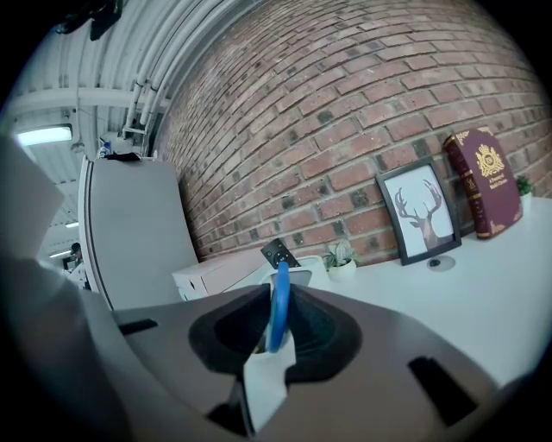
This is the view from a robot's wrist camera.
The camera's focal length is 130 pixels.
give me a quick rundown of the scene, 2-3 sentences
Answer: The gripper is in front of a white surface against a red brick wall, with a blue item between its dark fingers. On the surface are a framed deer picture, a dark red book with gold decoration, small green plants and a pale box. A tall light grey panel or cabinet stands on the left, under a white industrial-style ceiling.
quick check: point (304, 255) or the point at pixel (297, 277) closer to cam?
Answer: point at pixel (297, 277)
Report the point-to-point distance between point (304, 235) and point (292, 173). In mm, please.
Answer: 183
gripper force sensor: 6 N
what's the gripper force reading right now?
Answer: The gripper force sensor reads 6 N.
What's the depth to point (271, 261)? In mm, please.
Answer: 226
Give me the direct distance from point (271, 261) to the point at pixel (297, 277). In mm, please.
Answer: 59
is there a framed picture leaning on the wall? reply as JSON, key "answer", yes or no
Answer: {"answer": "yes"}
